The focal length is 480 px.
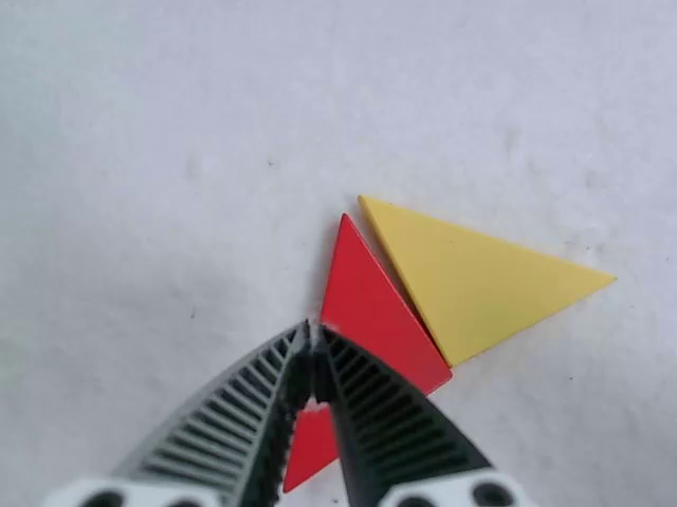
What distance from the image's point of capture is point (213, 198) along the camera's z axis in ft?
0.572

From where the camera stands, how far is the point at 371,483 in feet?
0.272

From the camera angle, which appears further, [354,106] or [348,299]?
[354,106]

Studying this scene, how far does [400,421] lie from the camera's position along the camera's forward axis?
0.094 m

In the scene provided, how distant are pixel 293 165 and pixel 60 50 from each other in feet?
0.322

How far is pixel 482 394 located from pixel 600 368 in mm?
44

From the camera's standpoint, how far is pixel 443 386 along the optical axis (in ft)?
0.551

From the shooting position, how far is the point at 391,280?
170 mm

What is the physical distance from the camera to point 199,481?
0.079m

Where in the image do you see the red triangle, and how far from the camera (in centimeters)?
(370,307), 15.7 centimeters

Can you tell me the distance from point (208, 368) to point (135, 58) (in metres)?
0.118

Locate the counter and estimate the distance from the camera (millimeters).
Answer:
[160, 127], 177 millimeters

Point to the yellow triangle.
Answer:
(475, 279)

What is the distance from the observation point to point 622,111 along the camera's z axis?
0.608 feet

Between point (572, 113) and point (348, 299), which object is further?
point (572, 113)

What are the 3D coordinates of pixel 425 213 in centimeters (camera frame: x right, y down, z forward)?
(3.2, -1.5, 17.7)

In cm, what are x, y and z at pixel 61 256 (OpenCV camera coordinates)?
(-9.7, 0.1, 16.9)

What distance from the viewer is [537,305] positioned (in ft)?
0.532

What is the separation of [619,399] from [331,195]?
0.126 metres
